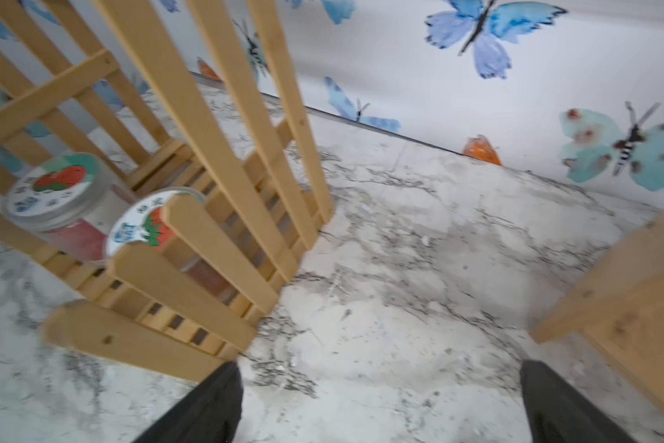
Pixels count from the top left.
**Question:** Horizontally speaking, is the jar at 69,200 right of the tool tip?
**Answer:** no

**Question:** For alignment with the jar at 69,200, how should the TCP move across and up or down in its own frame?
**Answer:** 27.8 cm to the left, 2.1 cm down

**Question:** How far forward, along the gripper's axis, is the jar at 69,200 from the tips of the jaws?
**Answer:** approximately 17.9 cm

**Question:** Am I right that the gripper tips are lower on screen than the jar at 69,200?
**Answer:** yes

